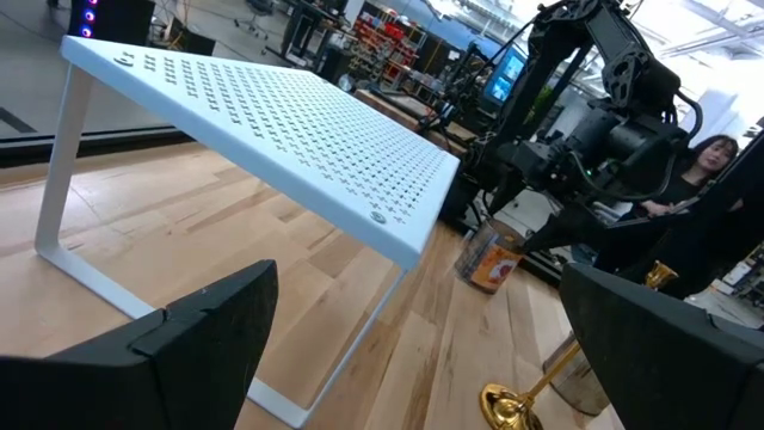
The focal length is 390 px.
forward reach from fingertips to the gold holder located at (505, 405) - 17.6cm
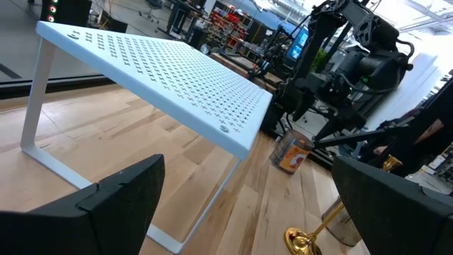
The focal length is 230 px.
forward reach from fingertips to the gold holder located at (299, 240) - 17.6cm
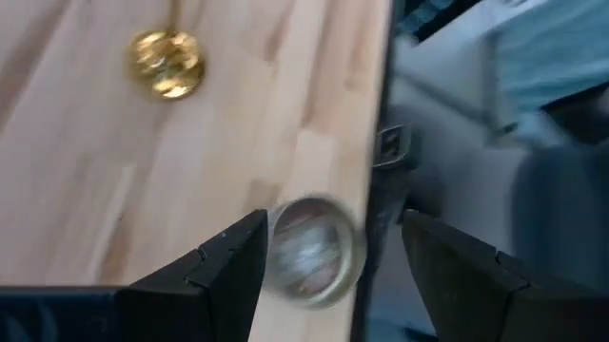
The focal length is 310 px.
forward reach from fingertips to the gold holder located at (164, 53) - 18.6cm
